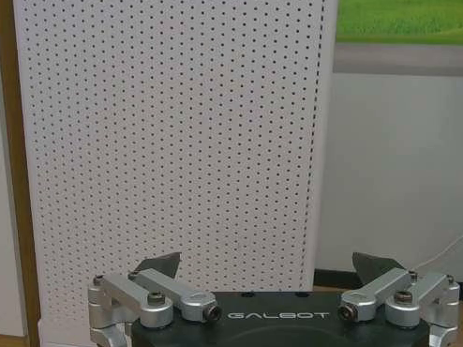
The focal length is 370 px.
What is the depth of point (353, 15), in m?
1.032
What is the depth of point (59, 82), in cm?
63.8
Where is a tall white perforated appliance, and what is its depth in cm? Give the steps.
Position in the image: (172, 132)
Edges: (26, 144), (322, 144)
Size in the image = 322 - 26 = 296 px
Actual size ≈ 53.5 cm
Distance from the camera = focal length × actual size / size in the image = 370 × 53.5 / 296 = 66.9 cm
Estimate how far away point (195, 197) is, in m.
0.656
